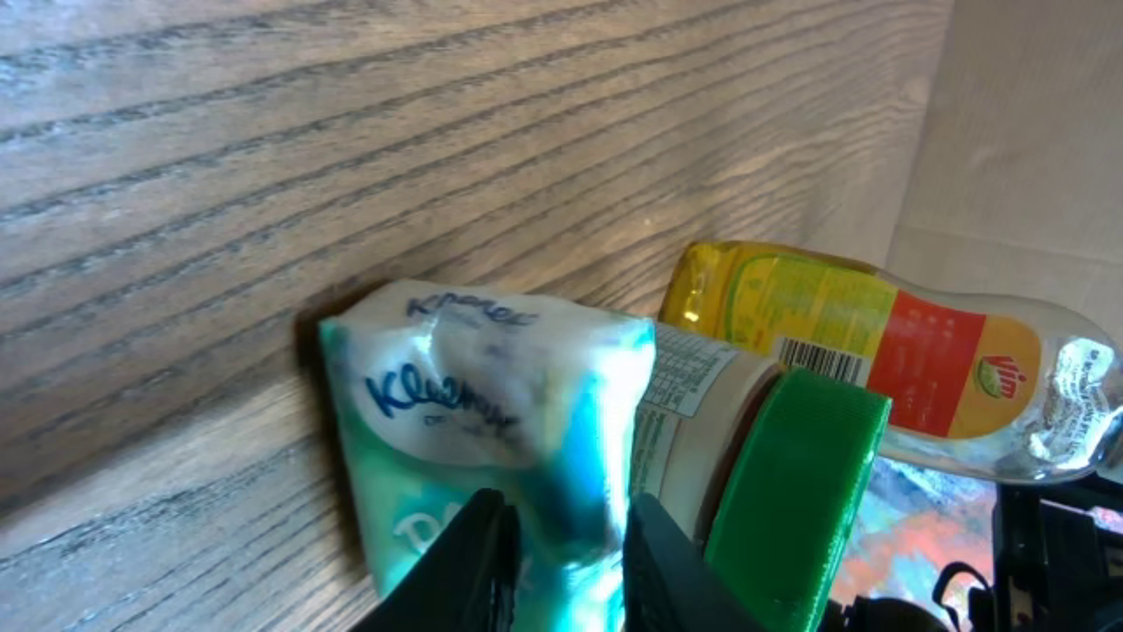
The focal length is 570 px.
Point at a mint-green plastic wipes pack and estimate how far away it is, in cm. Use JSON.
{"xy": [488, 380], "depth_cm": 8.8}
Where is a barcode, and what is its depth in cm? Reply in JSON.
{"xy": [797, 350], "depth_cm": 19.8}
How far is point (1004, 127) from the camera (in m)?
0.720
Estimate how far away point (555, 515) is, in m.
0.088
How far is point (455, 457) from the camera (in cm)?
9.4
